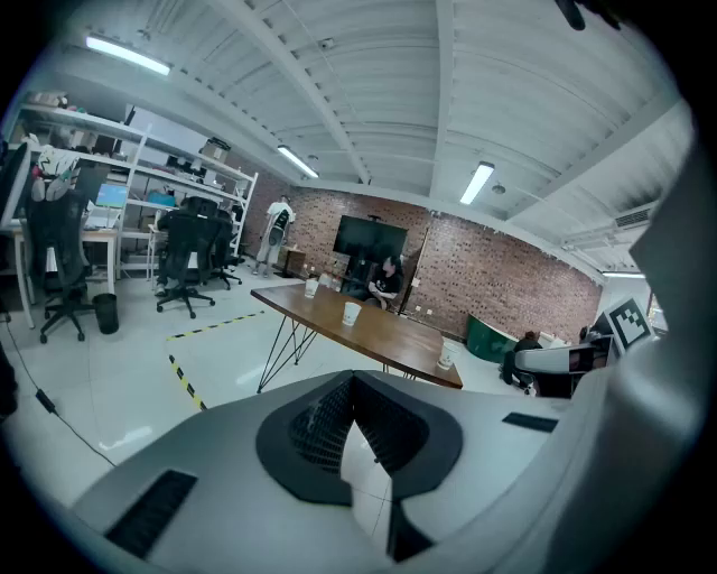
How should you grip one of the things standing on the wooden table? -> Gently around the sides, keeping it upright.
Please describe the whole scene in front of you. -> You are in an open workspace with a white ceiling, bright strip lights and a brick wall at the back. A wooden table with white cups on it stands in front of your gripper, with desks, black office chairs and cluttered shelves to the left. A few people are in the background, near a large dark screen and off to the right.
Give me the depth of the cups near (350,314). Reply in plain English. -> 0.74 m or so.
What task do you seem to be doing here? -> You seem to be approaching the table, perhaps to pick up or move one of the cups.
